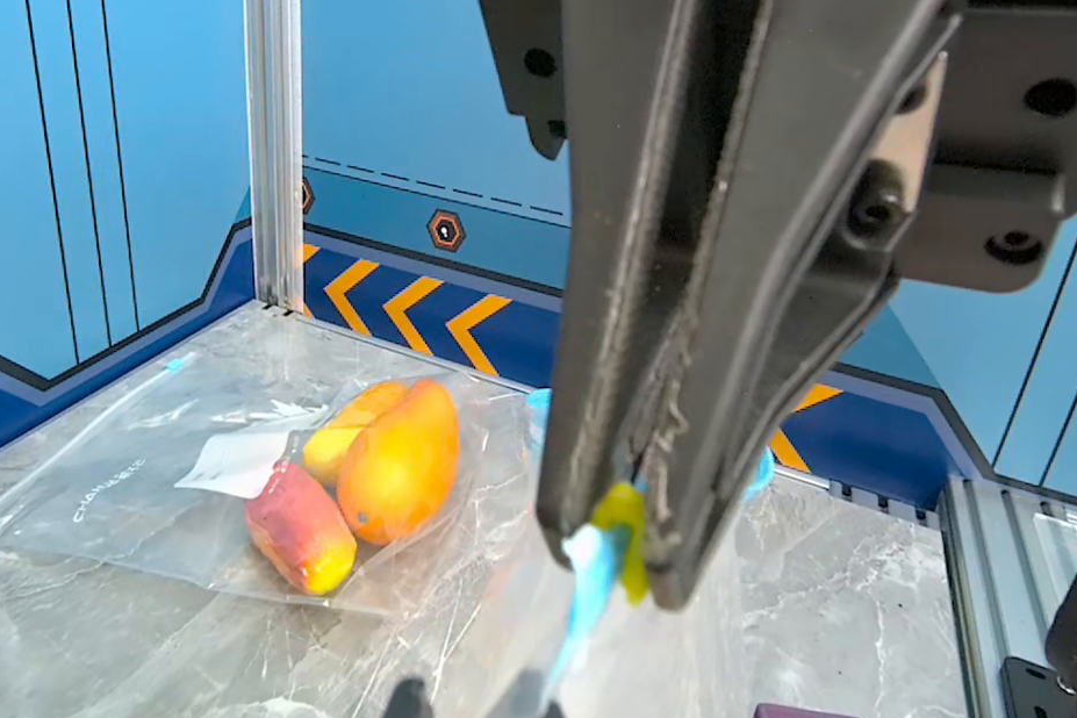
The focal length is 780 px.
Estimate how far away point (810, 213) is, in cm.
9.6
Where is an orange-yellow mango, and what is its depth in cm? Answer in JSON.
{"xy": [325, 449], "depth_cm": 59.7}
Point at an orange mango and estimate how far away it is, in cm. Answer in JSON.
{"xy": [395, 478], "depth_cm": 54.4}
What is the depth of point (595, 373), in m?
0.099
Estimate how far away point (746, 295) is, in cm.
9.6
